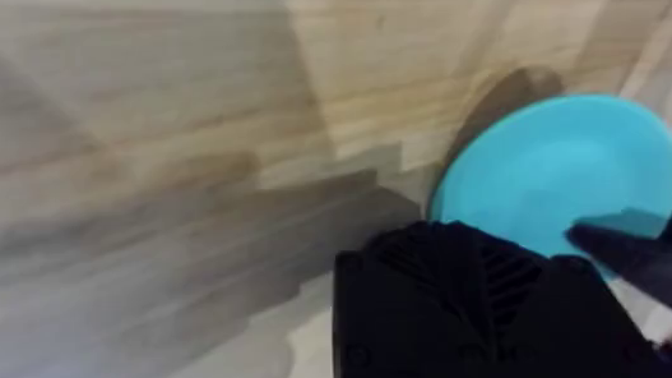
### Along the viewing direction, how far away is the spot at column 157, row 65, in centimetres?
11.2 centimetres

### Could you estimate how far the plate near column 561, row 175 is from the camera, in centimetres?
22.1 centimetres

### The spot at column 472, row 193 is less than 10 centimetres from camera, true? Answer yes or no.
no

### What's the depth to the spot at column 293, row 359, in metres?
0.197 metres

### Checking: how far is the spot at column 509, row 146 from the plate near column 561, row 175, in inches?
1.3 inches

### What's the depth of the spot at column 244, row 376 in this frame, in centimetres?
18.2 centimetres

